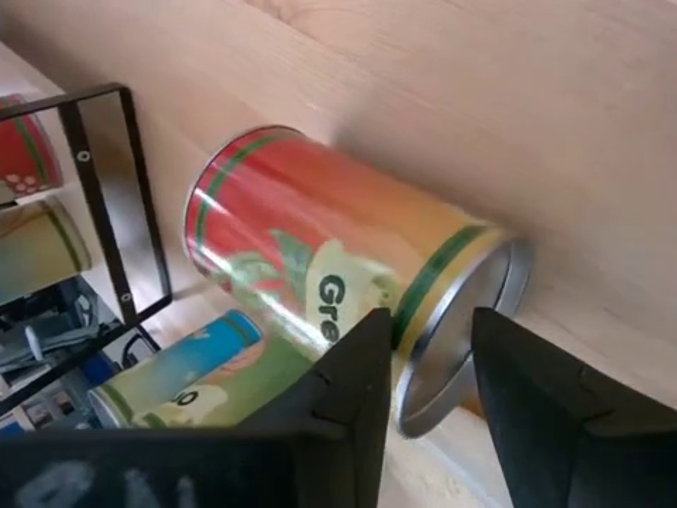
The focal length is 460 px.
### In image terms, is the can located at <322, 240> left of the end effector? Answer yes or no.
yes

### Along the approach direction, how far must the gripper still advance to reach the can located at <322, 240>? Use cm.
2.1cm

